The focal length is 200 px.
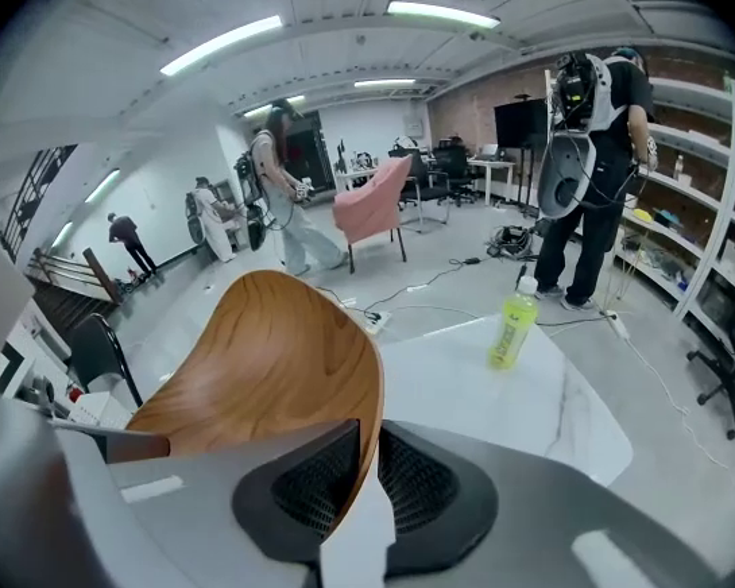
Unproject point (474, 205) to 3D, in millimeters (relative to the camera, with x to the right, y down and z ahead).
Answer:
(1822, -1567, 3215)

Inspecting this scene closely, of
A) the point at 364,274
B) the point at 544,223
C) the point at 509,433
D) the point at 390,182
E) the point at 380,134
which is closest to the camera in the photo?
the point at 509,433

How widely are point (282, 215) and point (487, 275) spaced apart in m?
1.698

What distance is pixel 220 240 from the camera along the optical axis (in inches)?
113.53

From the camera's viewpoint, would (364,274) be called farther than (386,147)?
No

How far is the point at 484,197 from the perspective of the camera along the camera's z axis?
11.708 ft

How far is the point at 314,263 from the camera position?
2150 millimetres

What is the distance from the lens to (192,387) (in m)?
0.150

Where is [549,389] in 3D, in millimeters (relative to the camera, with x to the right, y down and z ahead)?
(398, 194, 322)

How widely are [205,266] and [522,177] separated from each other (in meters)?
5.621

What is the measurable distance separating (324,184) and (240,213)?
3.348 m

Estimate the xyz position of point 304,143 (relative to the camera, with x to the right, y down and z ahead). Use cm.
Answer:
(-182.3, -442.7, 524.2)

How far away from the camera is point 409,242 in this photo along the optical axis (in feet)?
7.124

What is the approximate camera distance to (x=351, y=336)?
0.485 feet

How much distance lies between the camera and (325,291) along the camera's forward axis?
162.9 cm

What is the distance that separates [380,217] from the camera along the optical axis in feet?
5.323

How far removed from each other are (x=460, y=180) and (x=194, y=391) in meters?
4.042

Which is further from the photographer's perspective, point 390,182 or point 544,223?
point 544,223

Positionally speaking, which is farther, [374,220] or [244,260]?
[244,260]

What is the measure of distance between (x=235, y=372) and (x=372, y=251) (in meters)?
2.018

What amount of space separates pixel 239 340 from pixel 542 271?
166.7 centimetres

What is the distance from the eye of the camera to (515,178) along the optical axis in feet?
9.378

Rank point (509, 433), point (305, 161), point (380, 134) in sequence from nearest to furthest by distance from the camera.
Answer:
point (509, 433) < point (380, 134) < point (305, 161)
